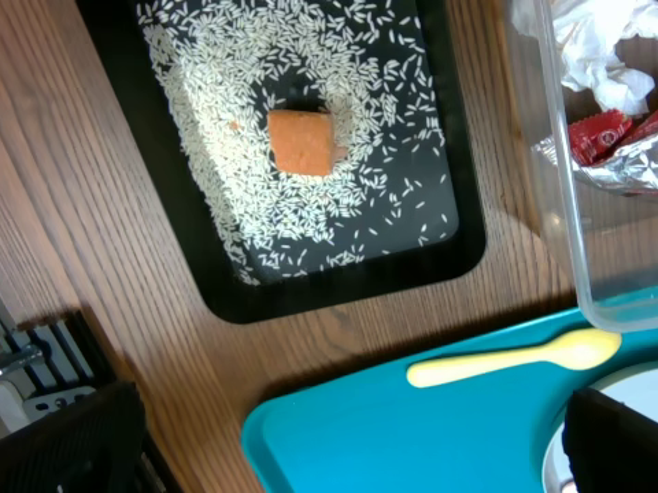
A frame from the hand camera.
Input: What's the forward offset of the white napkin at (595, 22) from the fingertips along the tool axis?
Output: 178 mm.
Input: For alignment with the white napkin, how should the TCP move across and up or down in its own frame?
Output: Right: 121 mm and up: 76 mm.
Input: Relative to the gripper's current aim, how far over and up or down is the orange cube?
Output: Left: 32 mm and up: 19 mm.
Input: remaining end effector advance to the orange cube?
Output: 197 mm.
